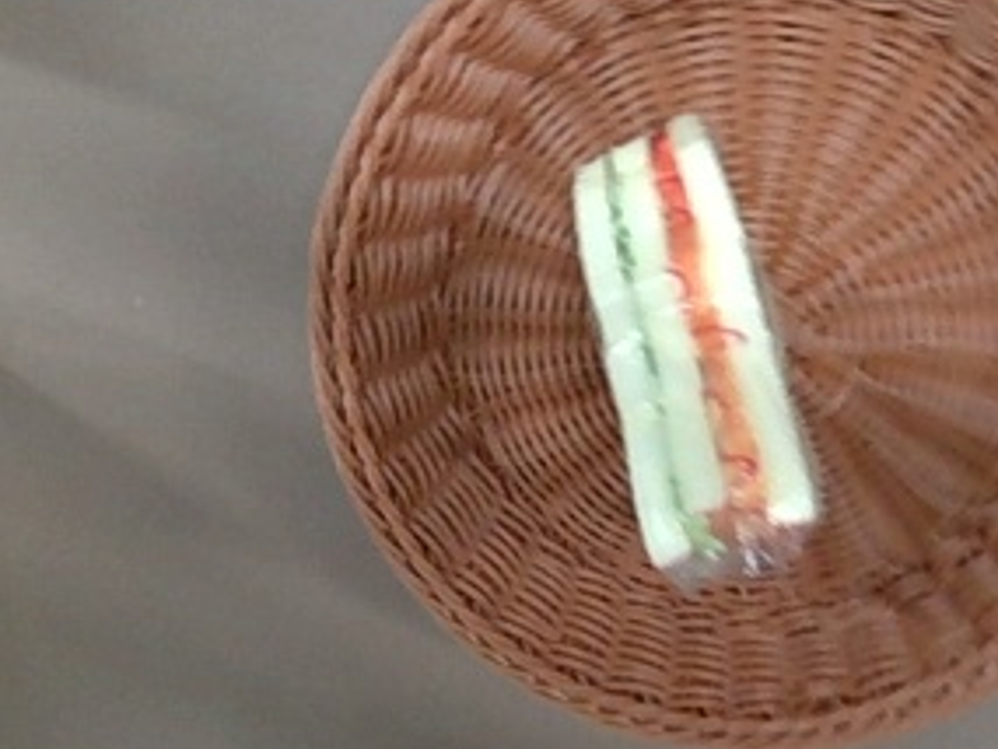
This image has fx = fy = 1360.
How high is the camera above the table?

It's 49.2 cm up.

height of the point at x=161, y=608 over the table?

Its height is 0.0 cm.

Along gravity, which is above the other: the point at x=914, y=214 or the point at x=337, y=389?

It's the point at x=337, y=389.

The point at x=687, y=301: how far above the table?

Its height is 7.7 cm.

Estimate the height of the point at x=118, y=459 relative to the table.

Its height is 0.0 cm.

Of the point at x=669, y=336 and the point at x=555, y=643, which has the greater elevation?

The point at x=669, y=336 is higher.

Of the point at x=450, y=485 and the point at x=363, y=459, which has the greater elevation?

The point at x=363, y=459 is higher.

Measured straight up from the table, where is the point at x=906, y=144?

It's 1.7 cm up.

